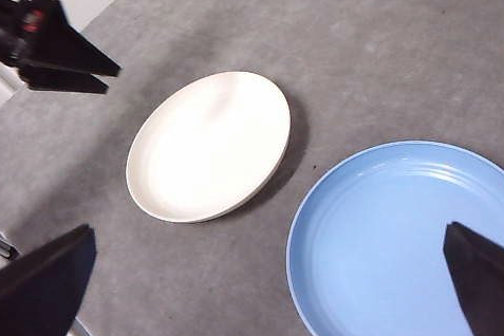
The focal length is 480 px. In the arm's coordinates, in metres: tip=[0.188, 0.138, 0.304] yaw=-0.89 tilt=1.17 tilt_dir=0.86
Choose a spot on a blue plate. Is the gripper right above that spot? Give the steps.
Blue plate: at (414, 254)
Going straight down, the gripper lands: below the picture
Gap right in the picture ≈ 0.015 m
Gap up in the picture ≈ 0.127 m
Picture right, in the arm's axes = (cos(yaw), sin(yaw)) = (cos(-0.89), sin(-0.89)) = (0.629, -0.777)
Picture up, in the arm's axes = (-sin(yaw), cos(yaw)) = (0.777, 0.629)
Move = gap right × picture right + gap up × picture up = 0.015 × (0.629, -0.777) + 0.127 × (0.777, 0.629) = (0.108, 0.068) m
New position = tip + move = (0.188, 0.138) + (0.108, 0.068) = (0.296, 0.206) m
Length of the move = √(0.108² + 0.068²) = 0.128 m
Lined up (within 0.02 m)? 0.128 ≥ 0.02, so no
